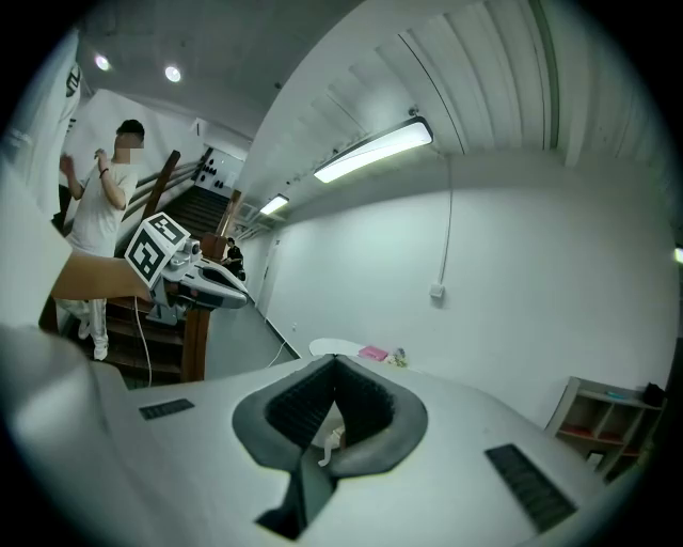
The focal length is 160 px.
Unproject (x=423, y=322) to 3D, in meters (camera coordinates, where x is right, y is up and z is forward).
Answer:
(0.567, -0.331, 1.021)

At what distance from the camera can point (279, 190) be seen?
2.535 metres

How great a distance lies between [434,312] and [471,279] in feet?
1.051

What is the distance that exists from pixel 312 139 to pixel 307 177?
0.726m

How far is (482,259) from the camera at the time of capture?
0.823 metres

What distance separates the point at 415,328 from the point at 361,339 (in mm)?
496

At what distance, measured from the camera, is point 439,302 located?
97.5cm

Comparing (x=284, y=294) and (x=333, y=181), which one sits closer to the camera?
(x=333, y=181)

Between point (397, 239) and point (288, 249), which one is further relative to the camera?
point (288, 249)

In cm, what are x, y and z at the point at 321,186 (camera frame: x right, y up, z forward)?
(-28.8, 130.6, 221.5)

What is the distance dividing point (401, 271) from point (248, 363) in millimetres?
1887

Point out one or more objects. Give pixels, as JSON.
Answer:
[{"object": "stool", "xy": [330, 440]}]

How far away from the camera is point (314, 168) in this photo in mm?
1824

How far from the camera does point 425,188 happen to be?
1226mm

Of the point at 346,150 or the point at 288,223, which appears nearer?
the point at 346,150

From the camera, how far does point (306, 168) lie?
1.843m

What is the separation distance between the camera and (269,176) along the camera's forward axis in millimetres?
2127

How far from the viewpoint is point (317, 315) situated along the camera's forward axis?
73.00 inches
